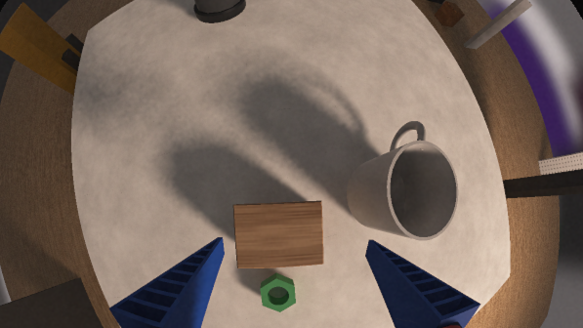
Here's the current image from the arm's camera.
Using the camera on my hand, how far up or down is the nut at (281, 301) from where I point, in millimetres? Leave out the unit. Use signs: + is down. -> 117
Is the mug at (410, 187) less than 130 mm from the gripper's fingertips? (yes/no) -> No
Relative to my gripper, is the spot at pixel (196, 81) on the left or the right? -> left
